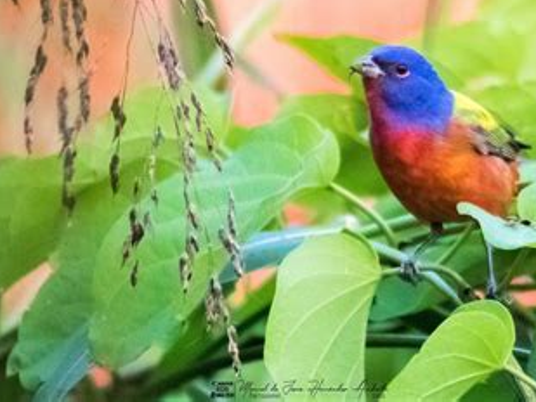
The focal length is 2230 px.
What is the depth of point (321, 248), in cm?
66.8
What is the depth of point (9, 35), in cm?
64.8
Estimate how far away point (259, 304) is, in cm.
74.0
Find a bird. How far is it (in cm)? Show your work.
Location: (436, 144)
Endpoints: (377, 47), (495, 295)
Size in the image = √((495 − 377)² + (295 − 47)²) = 275 px
Real size ≈ 9.8 cm
Distance from the camera = focal length × real size ÷ size in the image = 2230 × 9.8 ÷ 275 = 79.5 cm
